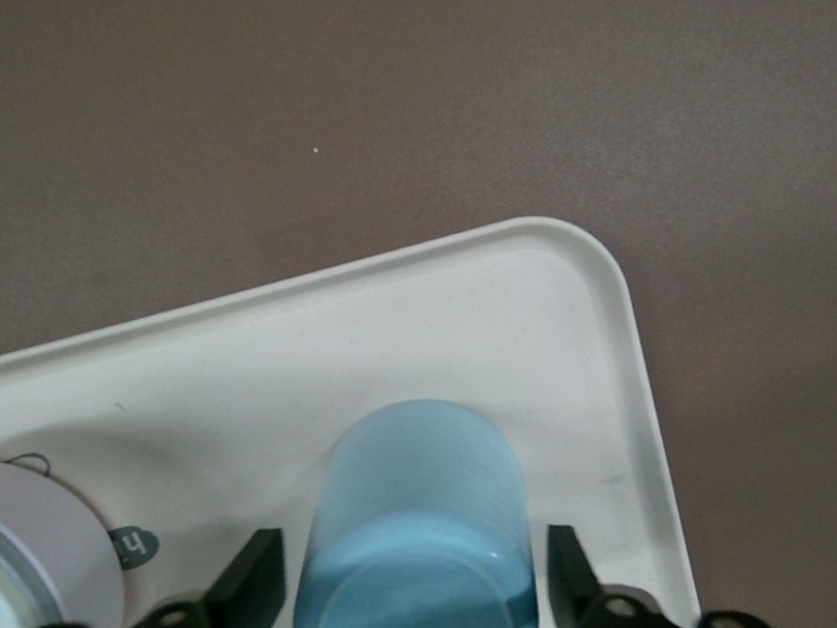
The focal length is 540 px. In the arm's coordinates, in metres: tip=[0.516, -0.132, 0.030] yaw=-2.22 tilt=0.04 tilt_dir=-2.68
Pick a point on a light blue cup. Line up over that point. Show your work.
Light blue cup: at (420, 531)
Going straight down, the gripper lands at: (416, 545)
Gap right in the picture ≈ 0.003 m
Gap up in the picture ≈ 0.026 m
Picture right, in the arm's axes = (cos(yaw), sin(yaw)) = (cos(-2.22), sin(-2.22)) = (-0.605, -0.797)
Picture up, in the arm's axes = (-sin(yaw), cos(yaw)) = (0.797, -0.605)
Move = gap right × picture right + gap up × picture up = 0.003 × (-0.605, -0.797) + 0.026 × (0.797, -0.605) = (0.019, -0.018) m
Target = tip + move = (0.516, -0.132) + (0.019, -0.018) = (0.535, -0.150) m
Distance to move = √(0.019² + (-0.018)²) = 0.026 m
Already lined up (within 0.02 m)? 0.026 ≥ 0.02, so no
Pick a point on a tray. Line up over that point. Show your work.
Tray: at (558, 309)
Going straight down, the gripper lands at: (416, 545)
Gap right in the picture ≈ 0.052 m
Gap up in the picture ≈ 0.070 m
Picture right, in the arm's axes = (cos(yaw), sin(yaw)) = (cos(-2.22), sin(-2.22)) = (-0.605, -0.797)
Picture up, in the arm's axes = (-sin(yaw), cos(yaw)) = (0.797, -0.605)
Move = gap right × picture right + gap up × picture up = 0.052 × (-0.605, -0.797) + 0.070 × (0.797, -0.605) = (0.024, -0.084) m
Target = tip + move = (0.516, -0.132) + (0.024, -0.084) = (0.540, -0.216) m
Distance to move = √(0.024² + (-0.084)²) = 0.087 m
Already lined up (within 0.02 m)? 0.087 ≥ 0.02, so no
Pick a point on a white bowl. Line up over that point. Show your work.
White bowl: at (56, 546)
Going straight down, the gripper lands at: (416, 545)
Gap right in the picture ≈ -0.107 m
Gap up in the picture ≈ 0.004 m
Picture right, in the arm's axes = (cos(yaw), sin(yaw)) = (cos(-2.22), sin(-2.22)) = (-0.605, -0.797)
Picture up, in the arm's axes = (-sin(yaw), cos(yaw)) = (0.797, -0.605)
Move = gap right × picture right + gap up × picture up = -0.107 × (-0.605, -0.797) + 0.004 × (0.797, -0.605) = (0.068, 0.083) m
Target = tip + move = (0.516, -0.132) + (0.068, 0.083) = (0.584, -0.049) m
Distance to move = √(0.068² + 0.083²) = 0.107 m
Already lined up (within 0.02 m)? 0.107 ≥ 0.02, so no
